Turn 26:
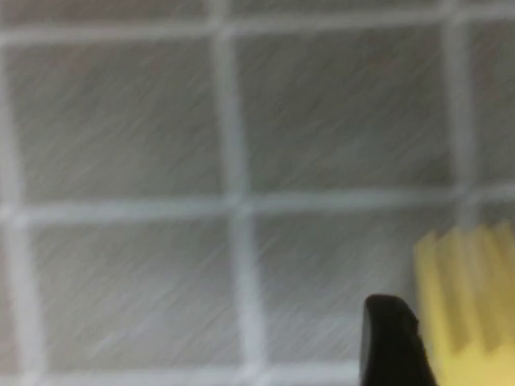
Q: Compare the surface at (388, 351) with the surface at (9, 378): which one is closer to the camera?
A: The surface at (388, 351)
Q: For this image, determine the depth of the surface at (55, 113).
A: 0.16 m
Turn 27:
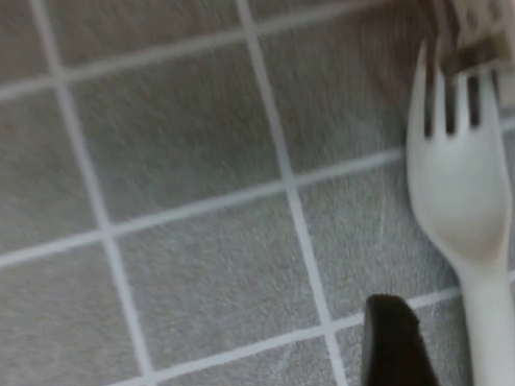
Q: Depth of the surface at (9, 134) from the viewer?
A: 0.18 m
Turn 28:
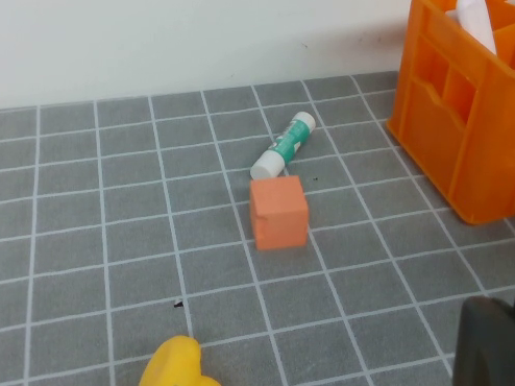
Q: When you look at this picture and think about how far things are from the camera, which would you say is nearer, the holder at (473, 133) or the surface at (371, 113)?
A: The holder at (473, 133)
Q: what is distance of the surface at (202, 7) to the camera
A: 0.58 m
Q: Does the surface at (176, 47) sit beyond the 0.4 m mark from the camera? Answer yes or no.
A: Yes
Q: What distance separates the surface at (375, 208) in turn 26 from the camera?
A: 0.16 m
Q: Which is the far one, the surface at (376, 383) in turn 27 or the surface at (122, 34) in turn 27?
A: The surface at (122, 34) in turn 27
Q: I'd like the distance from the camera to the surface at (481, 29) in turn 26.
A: 0.15 m
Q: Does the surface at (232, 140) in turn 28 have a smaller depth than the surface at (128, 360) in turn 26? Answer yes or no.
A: No
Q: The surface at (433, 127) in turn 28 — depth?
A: 0.50 m
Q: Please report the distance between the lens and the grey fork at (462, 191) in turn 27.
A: 0.19 m
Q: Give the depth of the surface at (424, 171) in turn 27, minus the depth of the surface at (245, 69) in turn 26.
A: 0.03 m
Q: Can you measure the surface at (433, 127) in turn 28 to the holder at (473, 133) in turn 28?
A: 0.06 m
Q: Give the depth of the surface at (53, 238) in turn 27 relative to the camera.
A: 0.18 m
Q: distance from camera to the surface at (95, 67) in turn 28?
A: 0.60 m
